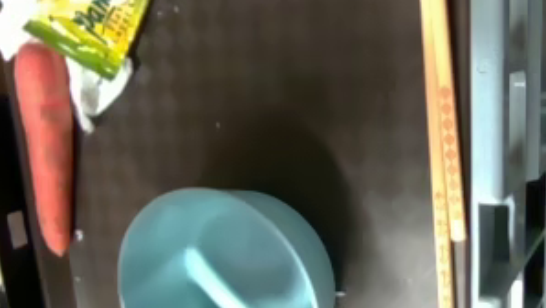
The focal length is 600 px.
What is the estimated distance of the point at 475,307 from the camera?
17.3 centimetres

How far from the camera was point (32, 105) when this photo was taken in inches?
14.57

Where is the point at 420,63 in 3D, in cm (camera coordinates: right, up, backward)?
(6.8, 4.2, -27.0)

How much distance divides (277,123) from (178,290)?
0.115 meters

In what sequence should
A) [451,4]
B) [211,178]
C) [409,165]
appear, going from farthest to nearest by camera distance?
[211,178] → [409,165] → [451,4]

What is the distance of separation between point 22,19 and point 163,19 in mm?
83

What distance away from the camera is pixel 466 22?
254 mm

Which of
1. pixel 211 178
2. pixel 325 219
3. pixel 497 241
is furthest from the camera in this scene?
pixel 211 178

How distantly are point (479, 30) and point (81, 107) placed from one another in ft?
0.891

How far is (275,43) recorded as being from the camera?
0.308 m

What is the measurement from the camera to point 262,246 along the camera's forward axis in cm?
32.9

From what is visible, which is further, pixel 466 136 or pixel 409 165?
pixel 409 165

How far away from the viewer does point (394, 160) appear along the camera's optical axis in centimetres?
28.4

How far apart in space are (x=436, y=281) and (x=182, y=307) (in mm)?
150

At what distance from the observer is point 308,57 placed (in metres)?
0.300

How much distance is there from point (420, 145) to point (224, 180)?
4.61 inches

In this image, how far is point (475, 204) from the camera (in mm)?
169

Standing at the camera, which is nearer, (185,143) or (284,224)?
(284,224)

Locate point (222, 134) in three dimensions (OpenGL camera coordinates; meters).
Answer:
(-0.026, 0.010, -0.335)

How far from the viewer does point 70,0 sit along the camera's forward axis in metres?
0.349

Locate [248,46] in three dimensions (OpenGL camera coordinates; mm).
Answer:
(-11, 55, -318)

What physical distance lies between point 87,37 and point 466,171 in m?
0.222

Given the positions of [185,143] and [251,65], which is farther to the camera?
[185,143]
